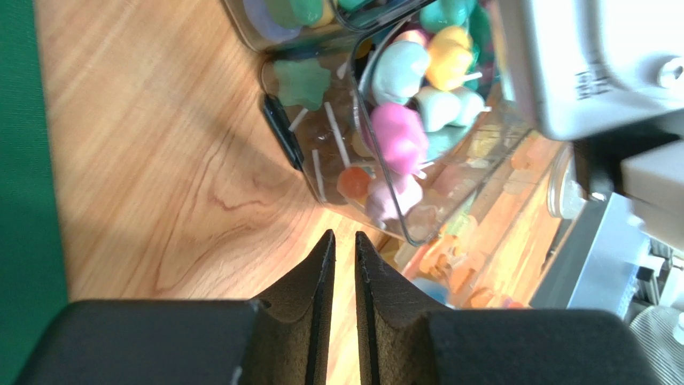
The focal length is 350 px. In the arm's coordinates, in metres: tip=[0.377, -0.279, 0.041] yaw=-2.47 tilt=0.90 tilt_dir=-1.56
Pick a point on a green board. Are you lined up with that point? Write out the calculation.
Green board: pixel (32, 265)
Going straight down, the gripper lands at: (308, 223)
Error right in the image ~ -0.103 m
Error up in the image ~ 0.005 m, ignoring height (the point only appears below the landing spot because of the viewpoint)
Image right, in the arm's axes = (cos(yaw), sin(yaw)) = (cos(-2.47), sin(-2.47)) = (-0.783, -0.622)
Image up, in the arm's axes = (-sin(yaw), cos(yaw)) = (0.622, -0.783)
Move = error right * image right + error up * image up = -0.103 * (-0.783, -0.622) + 0.005 * (0.622, -0.783) = (0.084, 0.060) m
Target = tip + move = (0.377, -0.279) + (0.084, 0.060) = (0.461, -0.219) m
Length of the move = sqrt(0.084**2 + 0.060**2) = 0.103 m
Lined up (within 0.02 m)? 0.103 >= 0.02, so no
